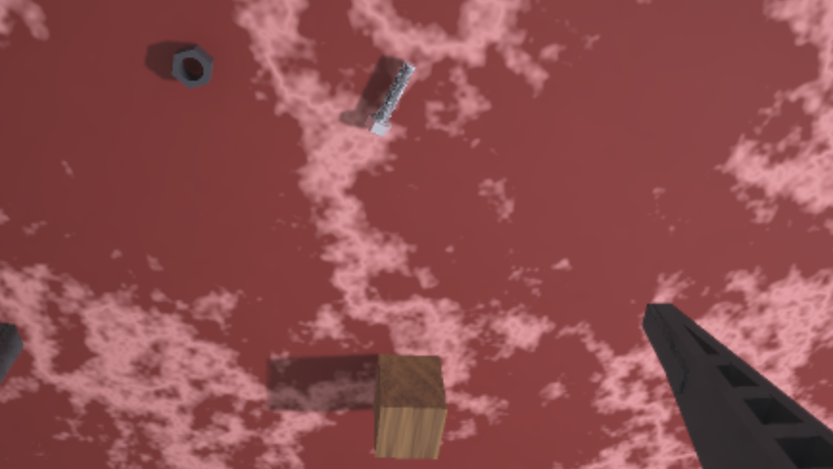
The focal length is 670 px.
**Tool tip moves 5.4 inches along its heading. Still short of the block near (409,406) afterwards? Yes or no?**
no

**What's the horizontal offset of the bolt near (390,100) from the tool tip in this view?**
right by 0.5 inches

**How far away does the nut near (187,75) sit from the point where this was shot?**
approximately 7.2 inches

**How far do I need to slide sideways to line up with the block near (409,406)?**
right by 0.7 inches

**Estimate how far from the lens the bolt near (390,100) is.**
approximately 7.4 inches

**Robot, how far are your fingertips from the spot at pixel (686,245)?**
approximately 6.2 inches

